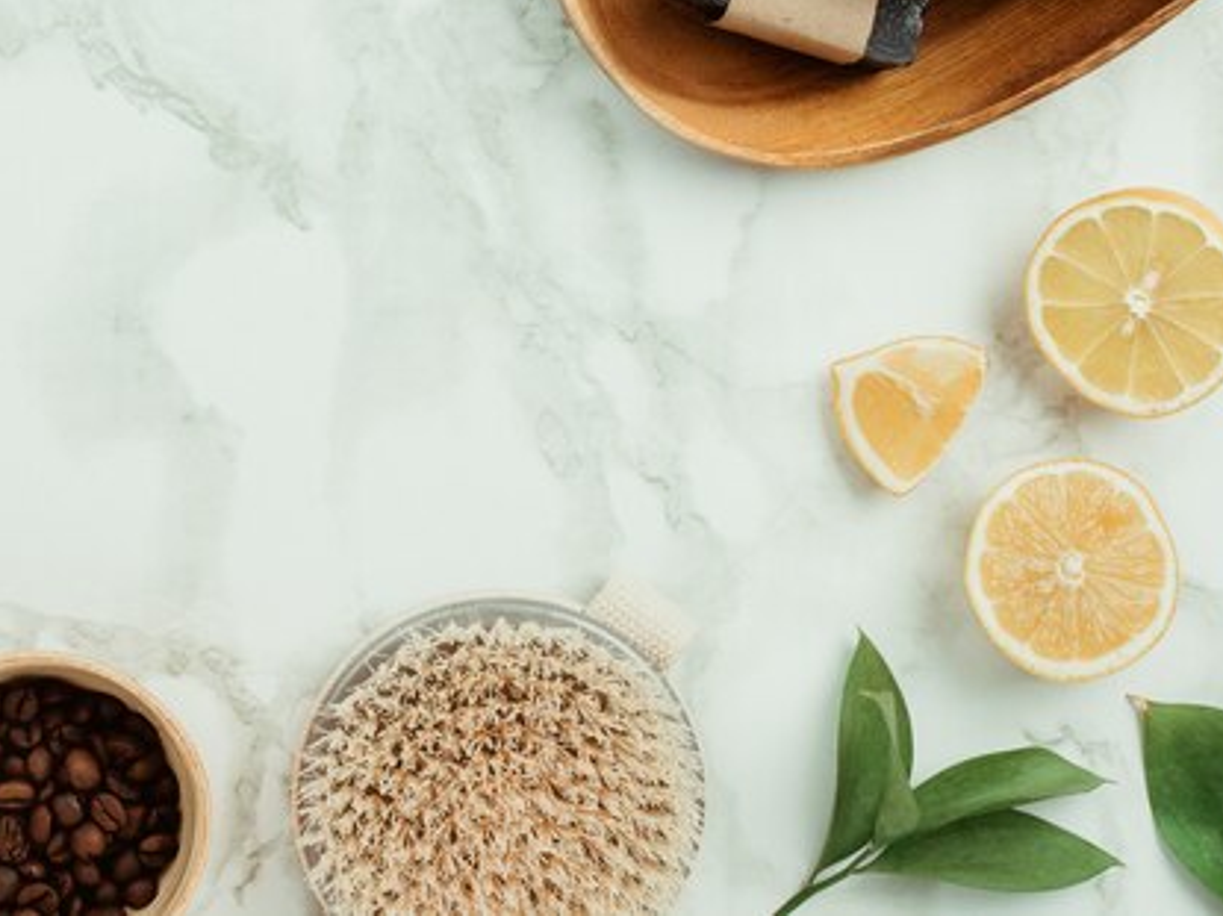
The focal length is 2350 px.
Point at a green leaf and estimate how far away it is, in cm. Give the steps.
Pixel: (997, 855)
Opposite edges: (876, 858), (1118, 861)
Apparent size = sqrt((1118 - 876)**2 + (861 - 858)**2) = 242 px
Physical size ~ 6.7 cm
Distance = focal length * physical size / apparent size = 2350 * 6.7 / 242 = 65.1 cm
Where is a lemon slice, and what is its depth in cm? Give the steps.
Pixel: (1071, 569)
Opposite edges: (1047, 463), (1097, 675)
Apparent size = sqrt((1097 - 1047)**2 + (675 - 463)**2) = 218 px
Physical size ~ 6.1 cm
Distance = focal length * physical size / apparent size = 2350 * 6.1 / 218 = 65.8 cm
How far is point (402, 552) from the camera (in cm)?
67.0
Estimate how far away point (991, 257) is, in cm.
67.3
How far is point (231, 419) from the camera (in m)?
0.669
